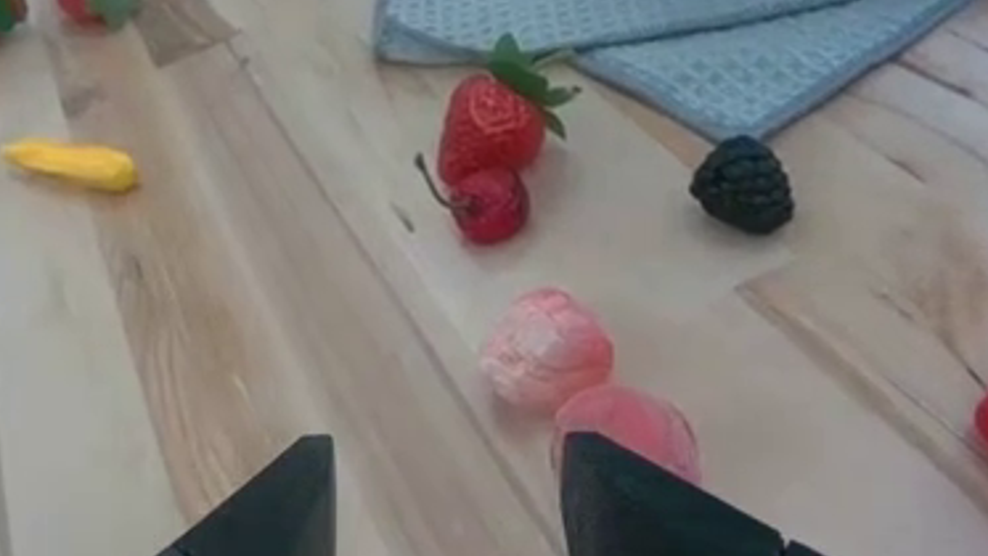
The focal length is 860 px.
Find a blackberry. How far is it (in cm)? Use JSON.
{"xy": [737, 186], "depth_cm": 22.8}
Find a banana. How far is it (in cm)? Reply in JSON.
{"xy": [70, 165], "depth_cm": 32.0}
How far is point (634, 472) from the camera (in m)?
0.092
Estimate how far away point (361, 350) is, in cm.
24.1
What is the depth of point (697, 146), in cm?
26.4
